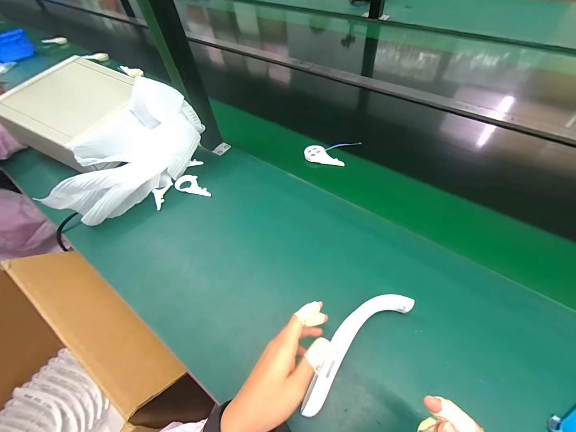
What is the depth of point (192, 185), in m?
0.59
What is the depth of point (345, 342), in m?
0.33
